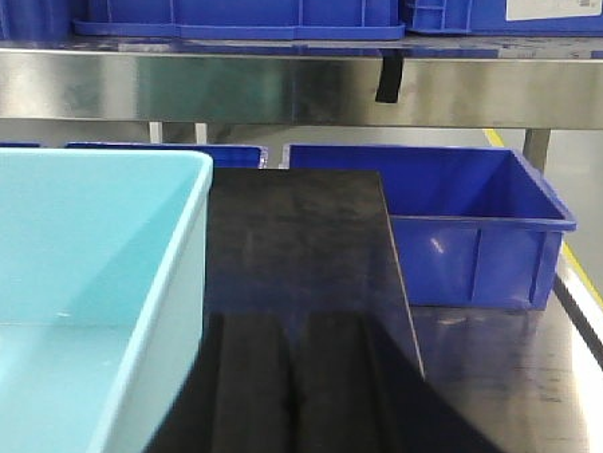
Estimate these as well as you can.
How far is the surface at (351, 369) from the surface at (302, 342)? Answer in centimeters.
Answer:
1
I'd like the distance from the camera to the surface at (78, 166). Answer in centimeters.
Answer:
33
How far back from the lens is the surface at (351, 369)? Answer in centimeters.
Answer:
10
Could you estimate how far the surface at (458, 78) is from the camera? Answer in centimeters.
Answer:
54
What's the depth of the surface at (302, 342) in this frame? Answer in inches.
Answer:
4
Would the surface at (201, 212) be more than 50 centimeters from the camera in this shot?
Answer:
no
